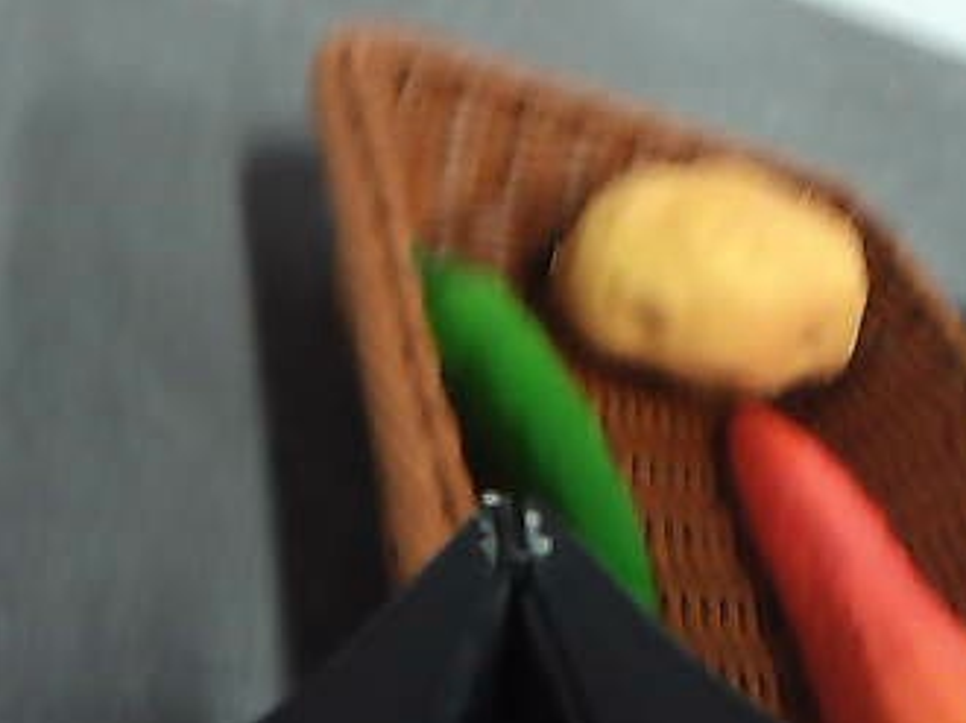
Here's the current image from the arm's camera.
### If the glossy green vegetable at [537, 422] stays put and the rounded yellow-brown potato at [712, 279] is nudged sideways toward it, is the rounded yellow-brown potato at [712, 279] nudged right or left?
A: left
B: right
A

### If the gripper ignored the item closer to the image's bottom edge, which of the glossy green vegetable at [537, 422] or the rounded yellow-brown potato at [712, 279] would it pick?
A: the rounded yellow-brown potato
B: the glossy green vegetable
A

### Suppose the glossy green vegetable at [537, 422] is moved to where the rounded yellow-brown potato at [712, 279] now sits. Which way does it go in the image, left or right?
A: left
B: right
B

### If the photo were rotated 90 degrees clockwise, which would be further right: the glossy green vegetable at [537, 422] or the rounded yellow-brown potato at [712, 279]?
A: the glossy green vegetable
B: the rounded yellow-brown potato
B

